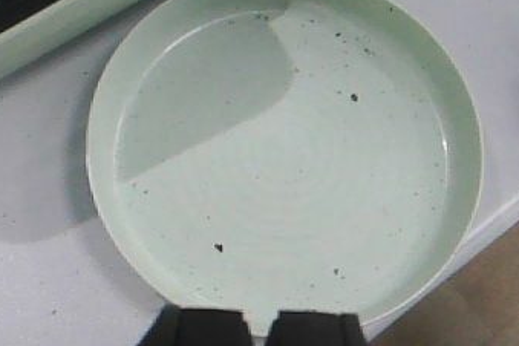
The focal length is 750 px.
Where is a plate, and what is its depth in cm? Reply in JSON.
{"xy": [285, 135], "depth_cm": 36.6}
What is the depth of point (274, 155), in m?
0.362
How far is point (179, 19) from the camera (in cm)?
37.2
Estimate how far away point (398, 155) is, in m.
0.366
